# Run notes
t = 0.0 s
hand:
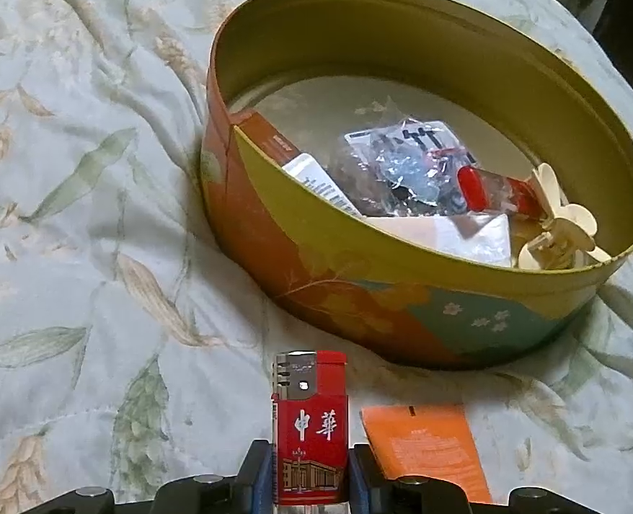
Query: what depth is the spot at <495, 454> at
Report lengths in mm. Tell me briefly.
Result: 231 millimetres from the camera.
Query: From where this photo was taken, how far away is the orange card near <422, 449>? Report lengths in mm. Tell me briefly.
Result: 223 millimetres, roughly.
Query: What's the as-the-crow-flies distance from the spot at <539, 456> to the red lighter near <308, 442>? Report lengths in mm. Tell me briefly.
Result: Best guess: 148 millimetres.
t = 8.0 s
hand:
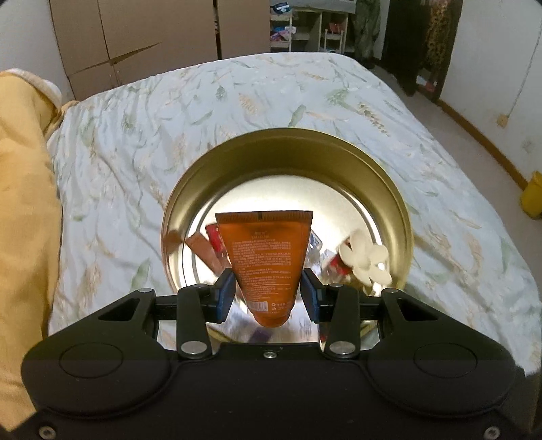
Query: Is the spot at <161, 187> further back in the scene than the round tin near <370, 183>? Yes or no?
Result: Yes.
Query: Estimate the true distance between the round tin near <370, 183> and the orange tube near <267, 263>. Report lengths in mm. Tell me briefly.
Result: ~233 millimetres
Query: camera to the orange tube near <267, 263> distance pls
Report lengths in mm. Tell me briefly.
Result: Somewhere near 143 millimetres.
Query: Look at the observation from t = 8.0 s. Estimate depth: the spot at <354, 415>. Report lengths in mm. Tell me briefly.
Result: The depth is 36 millimetres.
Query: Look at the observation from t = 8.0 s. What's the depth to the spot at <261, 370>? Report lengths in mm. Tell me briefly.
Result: Close to 51 millimetres.
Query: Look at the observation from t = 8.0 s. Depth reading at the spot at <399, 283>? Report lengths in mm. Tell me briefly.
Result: Depth: 224 millimetres.
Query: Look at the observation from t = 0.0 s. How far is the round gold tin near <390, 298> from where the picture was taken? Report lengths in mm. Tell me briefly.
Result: Maybe 227 millimetres.
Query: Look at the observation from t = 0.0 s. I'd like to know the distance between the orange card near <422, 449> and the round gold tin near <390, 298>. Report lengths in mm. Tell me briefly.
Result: It's about 69 millimetres.
